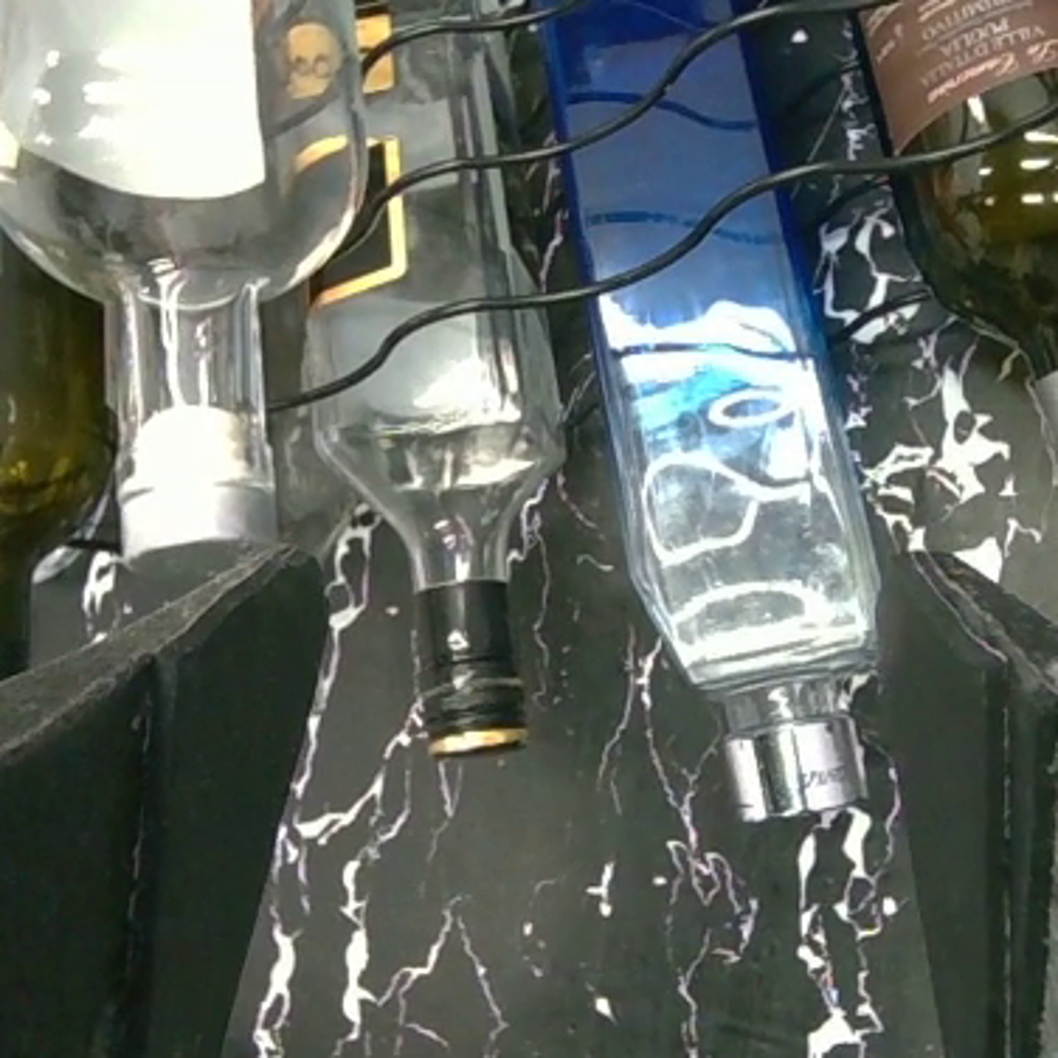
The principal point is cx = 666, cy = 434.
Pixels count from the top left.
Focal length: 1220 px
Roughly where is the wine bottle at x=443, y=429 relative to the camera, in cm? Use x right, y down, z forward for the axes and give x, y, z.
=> (-6.5, -0.2, 35.7)
